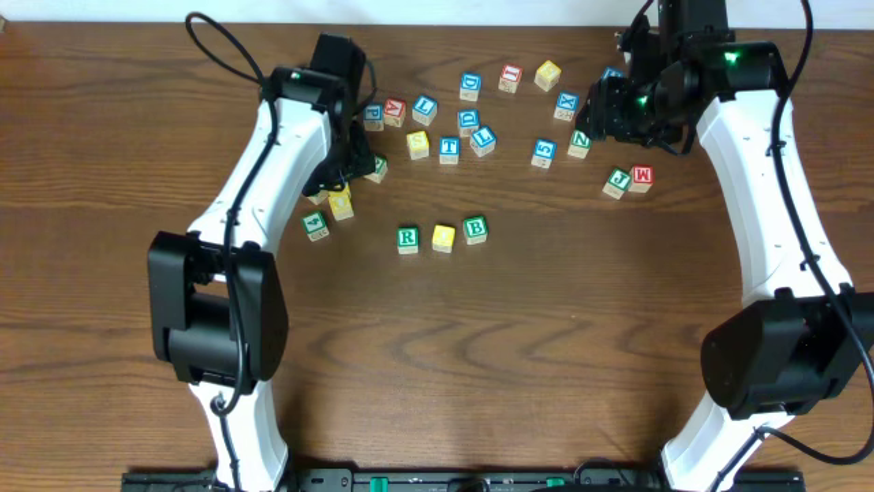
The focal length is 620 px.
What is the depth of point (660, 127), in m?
0.662
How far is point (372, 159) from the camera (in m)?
0.790
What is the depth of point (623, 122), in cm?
69.7
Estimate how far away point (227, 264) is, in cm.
50.1
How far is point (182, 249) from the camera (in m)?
0.471
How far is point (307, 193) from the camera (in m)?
0.804
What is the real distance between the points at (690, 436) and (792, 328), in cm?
23.9
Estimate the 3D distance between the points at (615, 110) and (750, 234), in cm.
25.3
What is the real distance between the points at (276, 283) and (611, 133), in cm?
40.6
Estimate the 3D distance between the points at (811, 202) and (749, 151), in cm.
6.1
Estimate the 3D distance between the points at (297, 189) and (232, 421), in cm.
22.0
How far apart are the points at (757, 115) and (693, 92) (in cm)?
5.9
